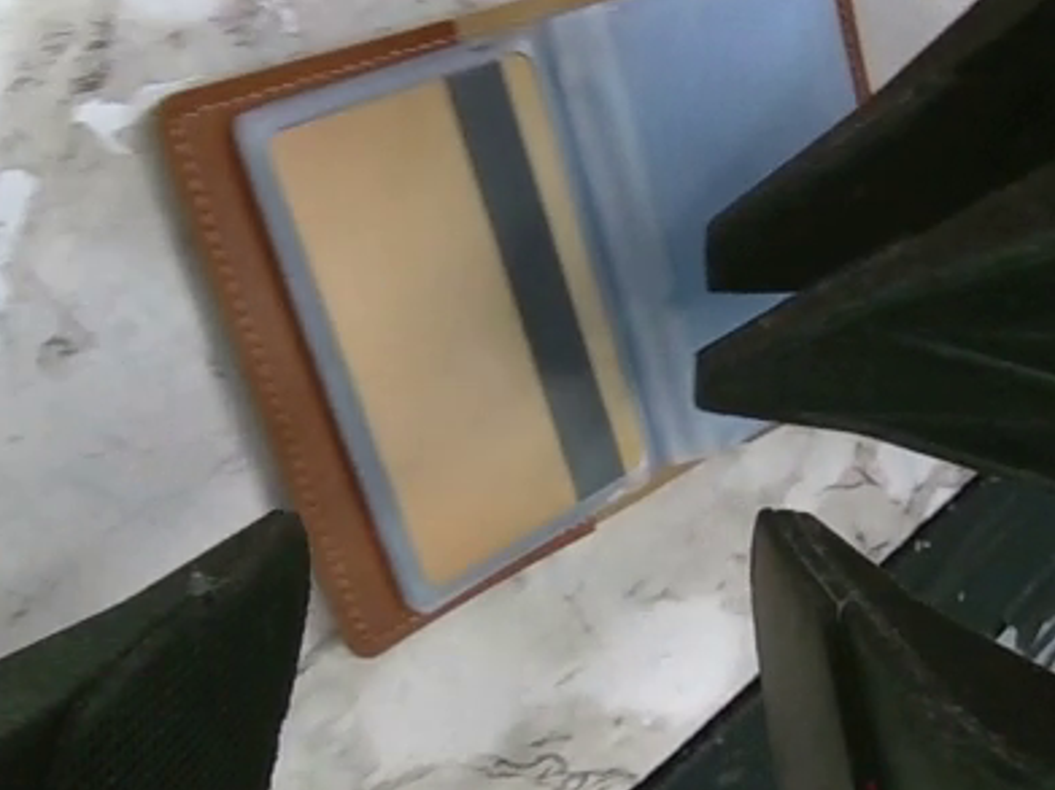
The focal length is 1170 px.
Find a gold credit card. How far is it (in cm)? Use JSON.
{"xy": [427, 192], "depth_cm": 20.6}
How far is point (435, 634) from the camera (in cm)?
23.0
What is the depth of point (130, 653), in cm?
9.4
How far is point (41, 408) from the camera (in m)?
0.184
